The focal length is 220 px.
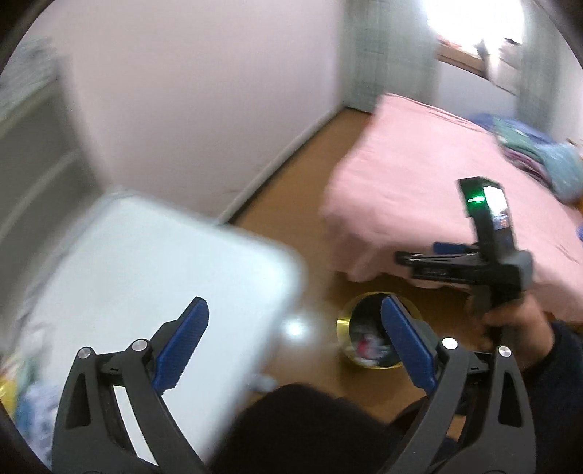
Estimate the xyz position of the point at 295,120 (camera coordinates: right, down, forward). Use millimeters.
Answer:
(23, -785, 1359)

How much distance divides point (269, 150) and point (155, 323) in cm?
116.8

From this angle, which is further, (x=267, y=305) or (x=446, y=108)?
(x=446, y=108)

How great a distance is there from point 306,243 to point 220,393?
3.001 feet

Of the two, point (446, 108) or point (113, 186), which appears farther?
point (446, 108)

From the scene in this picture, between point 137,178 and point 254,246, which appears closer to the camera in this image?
point 254,246

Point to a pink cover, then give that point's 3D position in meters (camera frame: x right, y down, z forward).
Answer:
(437, 182), at (0.557, -0.210, 0.713)

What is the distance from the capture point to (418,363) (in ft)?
0.207

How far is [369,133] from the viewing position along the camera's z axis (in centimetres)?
96.3

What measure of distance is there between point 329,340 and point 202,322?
0.748 metres

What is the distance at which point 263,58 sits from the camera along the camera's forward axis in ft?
2.740

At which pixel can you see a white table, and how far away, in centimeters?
[146,270], 24.3 centimeters

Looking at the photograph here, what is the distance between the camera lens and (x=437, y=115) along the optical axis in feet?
4.456

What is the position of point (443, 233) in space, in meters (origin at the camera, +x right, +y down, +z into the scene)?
(0.417, -0.011, 0.521)

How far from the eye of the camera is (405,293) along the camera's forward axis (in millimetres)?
846

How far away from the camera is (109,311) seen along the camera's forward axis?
0.663 ft

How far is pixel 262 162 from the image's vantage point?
3.895 ft

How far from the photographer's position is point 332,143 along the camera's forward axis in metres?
1.759

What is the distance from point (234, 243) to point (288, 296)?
0.095 metres
